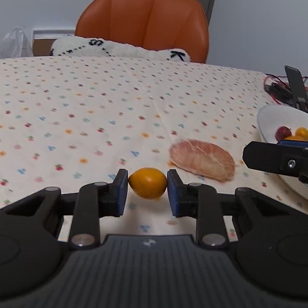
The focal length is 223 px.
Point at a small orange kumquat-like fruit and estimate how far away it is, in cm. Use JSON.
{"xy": [148, 183], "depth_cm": 14.3}
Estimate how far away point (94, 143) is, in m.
0.232
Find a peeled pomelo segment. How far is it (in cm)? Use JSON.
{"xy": [203, 159], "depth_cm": 21.8}
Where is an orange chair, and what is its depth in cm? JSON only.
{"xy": [148, 20], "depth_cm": 76.2}
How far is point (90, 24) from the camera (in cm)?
71.4
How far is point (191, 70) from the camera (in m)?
0.477
